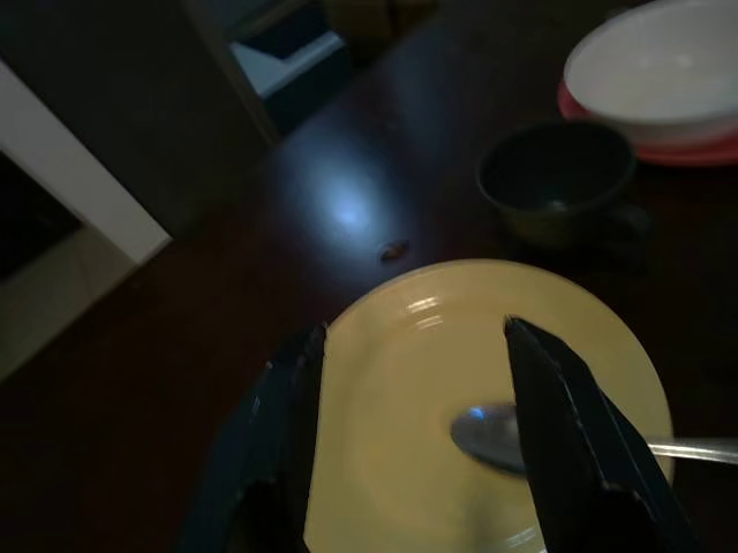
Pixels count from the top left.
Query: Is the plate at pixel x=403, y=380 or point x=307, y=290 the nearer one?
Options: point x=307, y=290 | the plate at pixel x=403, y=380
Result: the plate at pixel x=403, y=380
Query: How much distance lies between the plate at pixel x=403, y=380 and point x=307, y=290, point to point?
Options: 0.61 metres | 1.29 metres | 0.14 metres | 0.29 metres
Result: 0.14 metres
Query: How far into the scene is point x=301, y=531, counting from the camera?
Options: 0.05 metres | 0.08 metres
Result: 0.08 metres
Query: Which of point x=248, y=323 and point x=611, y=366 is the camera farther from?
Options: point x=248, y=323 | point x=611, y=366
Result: point x=248, y=323
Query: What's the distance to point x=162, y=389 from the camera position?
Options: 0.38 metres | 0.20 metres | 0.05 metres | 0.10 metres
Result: 0.38 metres
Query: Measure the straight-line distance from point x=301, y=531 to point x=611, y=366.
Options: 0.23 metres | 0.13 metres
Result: 0.23 metres
